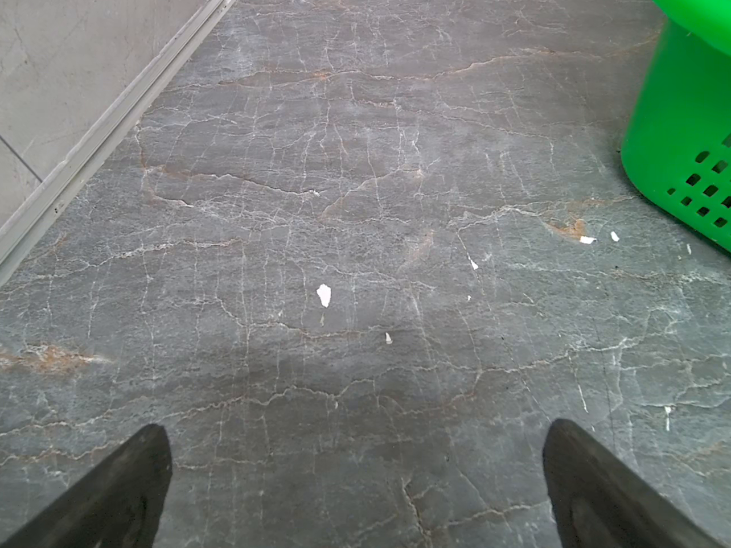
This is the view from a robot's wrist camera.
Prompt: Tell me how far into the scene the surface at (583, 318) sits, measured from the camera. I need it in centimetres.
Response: 17.1 centimetres

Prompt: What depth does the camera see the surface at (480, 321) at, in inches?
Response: 6.7 inches

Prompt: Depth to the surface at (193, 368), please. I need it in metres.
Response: 0.160 metres

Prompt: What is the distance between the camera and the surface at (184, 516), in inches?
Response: 5.4 inches

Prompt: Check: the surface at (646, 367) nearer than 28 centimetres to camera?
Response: yes

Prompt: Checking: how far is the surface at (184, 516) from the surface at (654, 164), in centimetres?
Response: 24.1 centimetres

